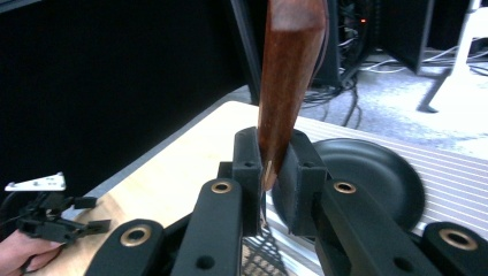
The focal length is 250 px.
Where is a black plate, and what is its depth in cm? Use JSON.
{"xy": [361, 163], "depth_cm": 41.1}
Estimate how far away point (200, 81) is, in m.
1.348
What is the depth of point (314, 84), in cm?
181.2
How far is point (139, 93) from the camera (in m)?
1.097
